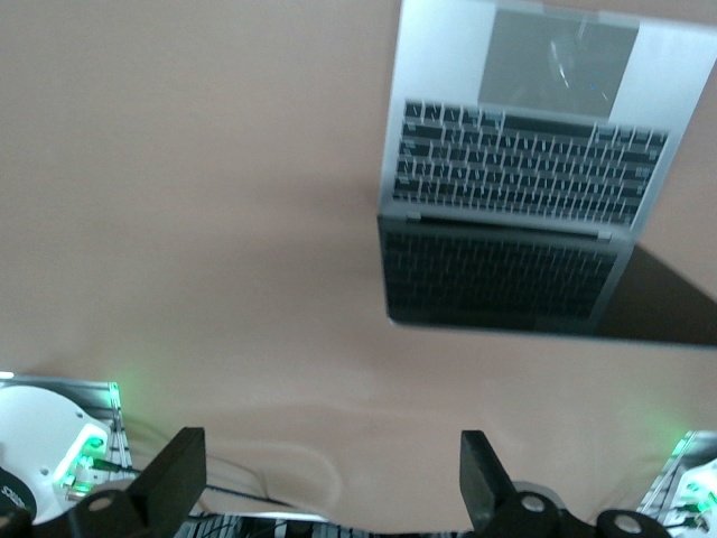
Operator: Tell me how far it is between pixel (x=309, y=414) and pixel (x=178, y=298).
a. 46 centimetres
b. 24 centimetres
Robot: b. 24 centimetres
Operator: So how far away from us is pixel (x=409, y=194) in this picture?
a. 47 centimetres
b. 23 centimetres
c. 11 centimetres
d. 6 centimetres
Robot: a. 47 centimetres
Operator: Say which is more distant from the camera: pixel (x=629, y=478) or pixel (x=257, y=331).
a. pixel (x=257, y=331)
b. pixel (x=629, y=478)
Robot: b. pixel (x=629, y=478)
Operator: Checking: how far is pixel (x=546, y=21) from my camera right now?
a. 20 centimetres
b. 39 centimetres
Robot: b. 39 centimetres
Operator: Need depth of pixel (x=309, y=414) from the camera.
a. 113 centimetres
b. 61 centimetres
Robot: b. 61 centimetres
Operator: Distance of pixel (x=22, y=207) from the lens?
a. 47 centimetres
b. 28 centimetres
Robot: a. 47 centimetres
